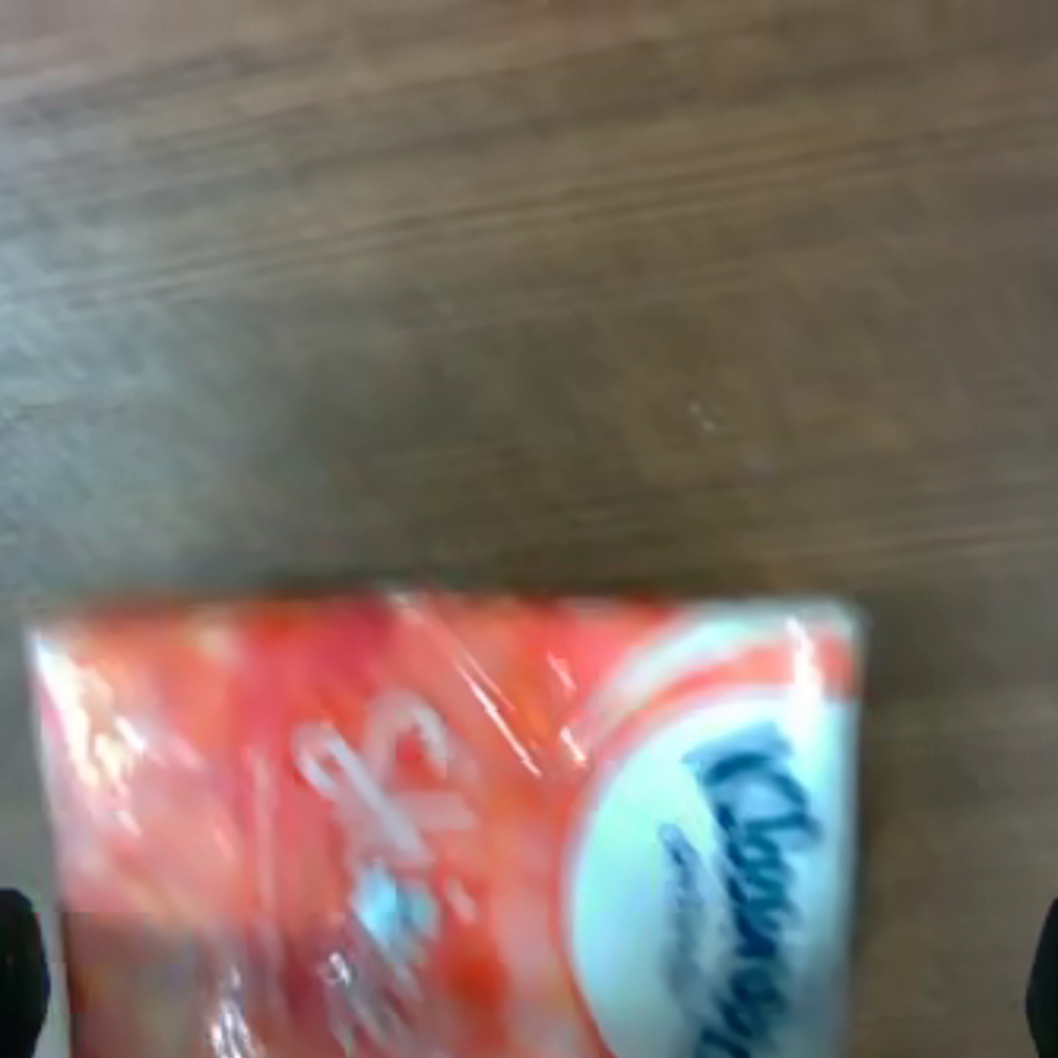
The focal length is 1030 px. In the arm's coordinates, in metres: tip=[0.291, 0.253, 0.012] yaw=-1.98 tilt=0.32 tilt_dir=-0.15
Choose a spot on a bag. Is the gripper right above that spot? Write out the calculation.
Bag: at (460, 822)
Where the gripper would land: (536, 944)
Gap right in the picture ≈ -0.006 m
Gap up in the picture ≈ 0.014 m
Picture right, in the arm's axes = (cos(yaw), sin(yaw)) = (cos(-1.98), sin(-1.98)) = (-0.398, -0.917)
Picture up, in the arm's axes = (-sin(yaw), cos(yaw)) = (0.917, -0.398)
Move = gap right × picture right + gap up × picture up = -0.006 × (-0.398, -0.917) + 0.014 × (0.917, -0.398) = (0.015, 0.000) m
New position = tip + move = (0.291, 0.253) + (0.015, 0.000) = (0.306, 0.253) m
Distance to move = √(0.015² + 0.000²) = 0.015 m
Lined up (within 0.02 m)? 0.015 < 0.02, so yes
